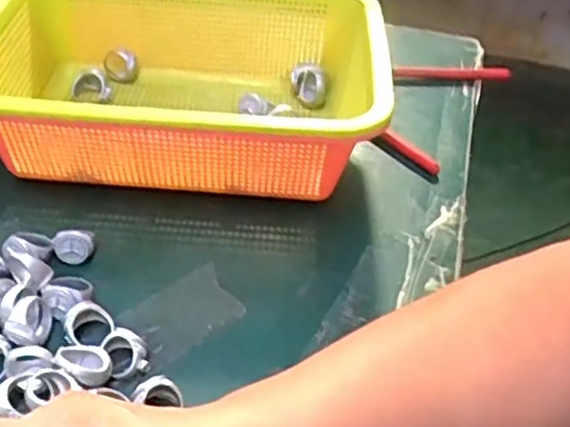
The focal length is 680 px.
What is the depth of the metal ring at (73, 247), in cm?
39.6
